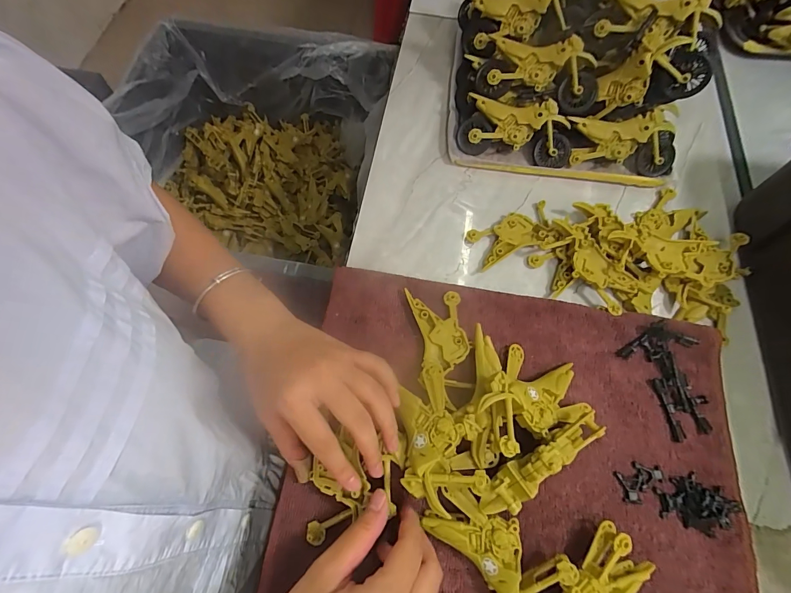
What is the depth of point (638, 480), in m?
0.282
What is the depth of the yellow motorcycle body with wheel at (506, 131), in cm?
40.0
